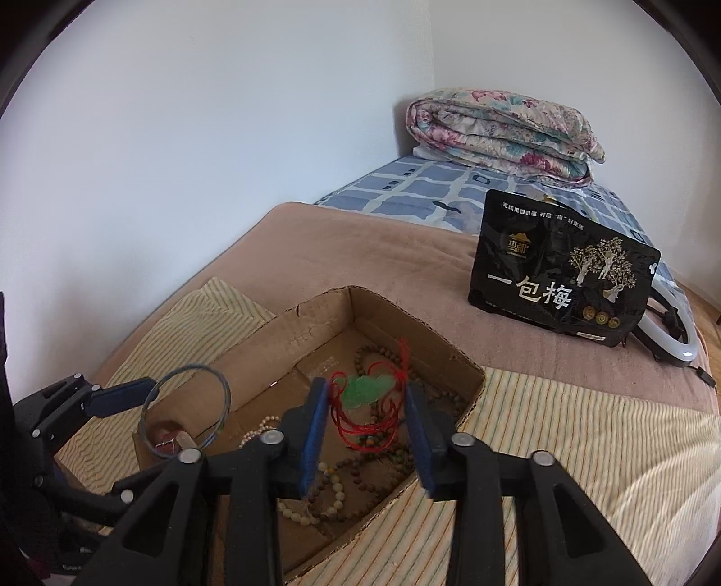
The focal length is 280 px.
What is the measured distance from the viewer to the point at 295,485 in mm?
65

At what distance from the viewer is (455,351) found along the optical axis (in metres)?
0.21

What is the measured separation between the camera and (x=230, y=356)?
0.731ft

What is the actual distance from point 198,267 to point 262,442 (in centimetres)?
46.6

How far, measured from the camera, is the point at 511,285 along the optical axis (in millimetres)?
286

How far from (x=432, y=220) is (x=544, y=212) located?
11.90 inches

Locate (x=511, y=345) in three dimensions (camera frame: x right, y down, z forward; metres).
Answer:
(0.170, 0.037, 0.284)

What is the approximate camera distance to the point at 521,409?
0.732 ft

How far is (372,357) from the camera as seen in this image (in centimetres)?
27.4

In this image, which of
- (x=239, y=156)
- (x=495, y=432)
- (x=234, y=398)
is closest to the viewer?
(x=495, y=432)

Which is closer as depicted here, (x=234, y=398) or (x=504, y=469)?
(x=504, y=469)

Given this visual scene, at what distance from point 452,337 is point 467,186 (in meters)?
0.58

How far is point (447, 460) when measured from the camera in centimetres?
7.3

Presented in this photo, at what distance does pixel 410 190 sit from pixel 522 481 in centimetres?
71.6

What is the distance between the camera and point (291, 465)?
0.232 feet

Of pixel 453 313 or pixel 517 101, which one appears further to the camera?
pixel 517 101

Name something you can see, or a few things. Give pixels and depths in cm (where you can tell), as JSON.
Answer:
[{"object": "white ring light", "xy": [671, 333]}, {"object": "green jade pendant", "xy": [367, 390], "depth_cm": 12.1}]

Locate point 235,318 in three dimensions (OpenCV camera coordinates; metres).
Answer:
(-0.165, 0.007, 0.332)
